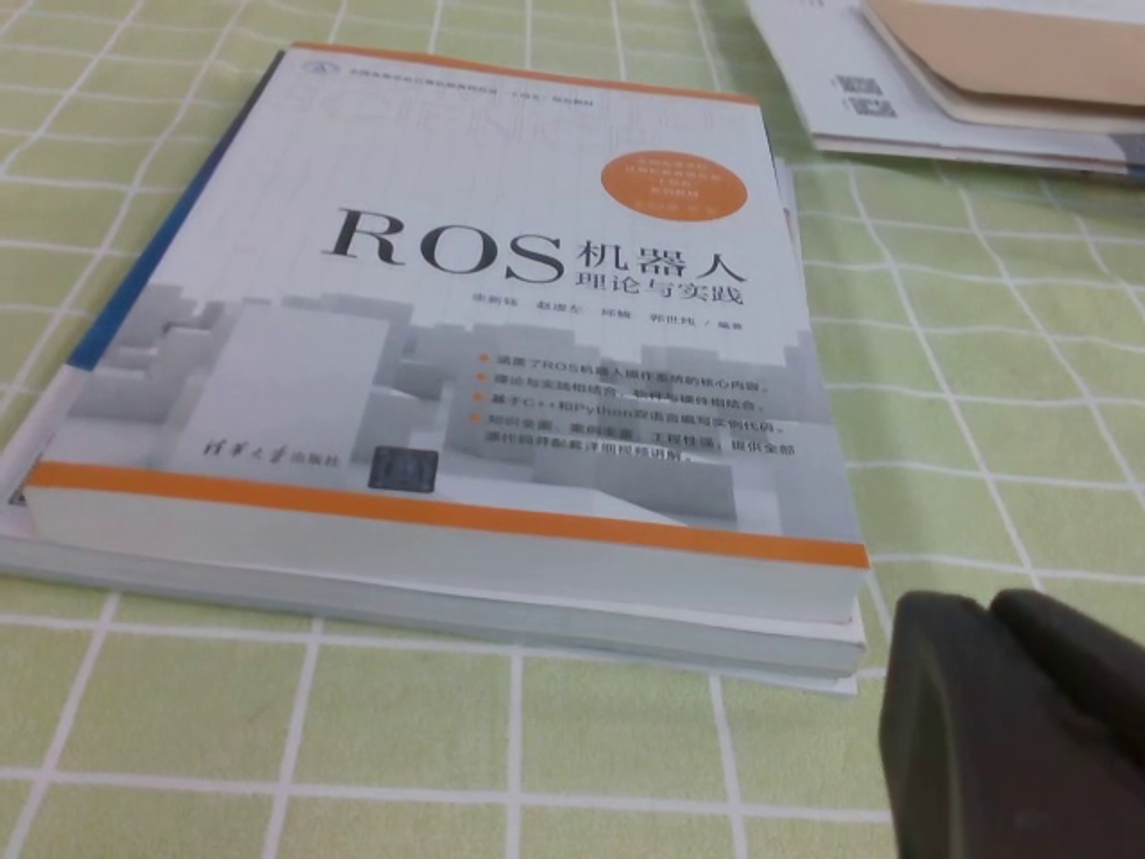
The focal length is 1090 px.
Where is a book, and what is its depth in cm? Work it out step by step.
Pixel: (448, 360)
Opposite edges: (111, 299), (826, 399)
Size in the image = √((826 − 111)² + (399 − 299)²) = 722 px
True size ≈ 20.4 cm
Depth = focal length × true size ÷ size in the image = 1090 × 20.4 ÷ 722 = 30.8 cm
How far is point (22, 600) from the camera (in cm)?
26.9
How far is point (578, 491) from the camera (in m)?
0.26
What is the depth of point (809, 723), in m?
0.25
